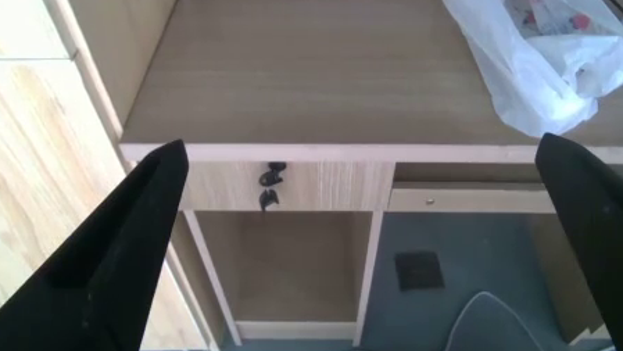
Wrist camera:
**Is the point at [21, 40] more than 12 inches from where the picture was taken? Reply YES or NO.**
YES.

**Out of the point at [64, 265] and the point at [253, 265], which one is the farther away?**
The point at [253, 265].

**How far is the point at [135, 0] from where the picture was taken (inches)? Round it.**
22 inches.

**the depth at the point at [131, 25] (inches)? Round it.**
21 inches.

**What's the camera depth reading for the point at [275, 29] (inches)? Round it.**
26 inches.

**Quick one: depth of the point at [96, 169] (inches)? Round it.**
22 inches.

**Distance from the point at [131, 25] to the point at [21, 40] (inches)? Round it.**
6 inches.

